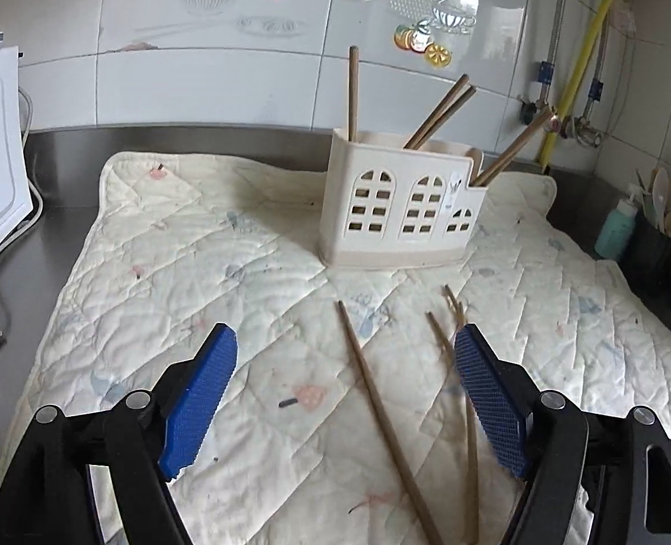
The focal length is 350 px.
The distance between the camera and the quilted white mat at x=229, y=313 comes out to 0.305 metres.
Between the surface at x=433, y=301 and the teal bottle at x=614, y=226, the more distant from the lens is the teal bottle at x=614, y=226.
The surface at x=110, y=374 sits 0.221 metres from the camera.
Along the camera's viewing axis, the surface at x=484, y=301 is 0.374 metres out.
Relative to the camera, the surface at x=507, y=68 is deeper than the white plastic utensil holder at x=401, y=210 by 0.102 metres.
